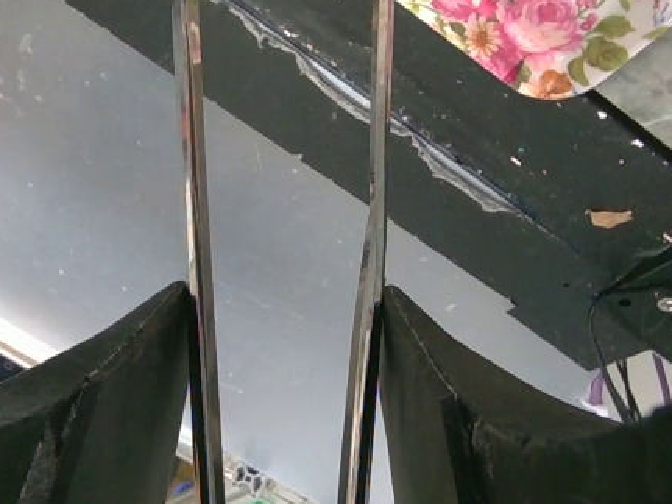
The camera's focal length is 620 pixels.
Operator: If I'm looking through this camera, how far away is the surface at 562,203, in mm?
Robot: 295 mm
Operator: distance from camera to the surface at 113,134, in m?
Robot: 0.34 m
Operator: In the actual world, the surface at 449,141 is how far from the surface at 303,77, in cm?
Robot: 7 cm
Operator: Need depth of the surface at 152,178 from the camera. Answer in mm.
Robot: 362 mm
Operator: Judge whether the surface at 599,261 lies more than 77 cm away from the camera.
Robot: No
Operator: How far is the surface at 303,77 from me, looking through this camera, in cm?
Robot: 28 cm
